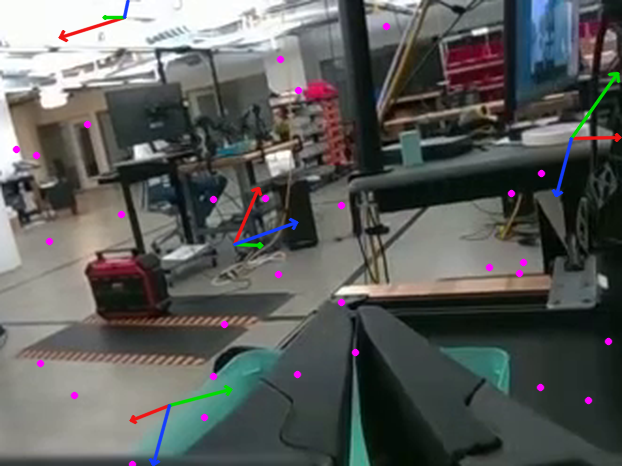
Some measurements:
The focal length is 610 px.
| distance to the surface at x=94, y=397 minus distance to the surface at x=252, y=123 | -7 feet |
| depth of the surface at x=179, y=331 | 11 feet |
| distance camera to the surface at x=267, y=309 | 11 feet |
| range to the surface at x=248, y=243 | 16 feet |
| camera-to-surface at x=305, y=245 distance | 15 feet |
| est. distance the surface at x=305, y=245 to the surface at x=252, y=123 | 4 feet |
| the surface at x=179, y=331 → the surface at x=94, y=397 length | 2 feet |
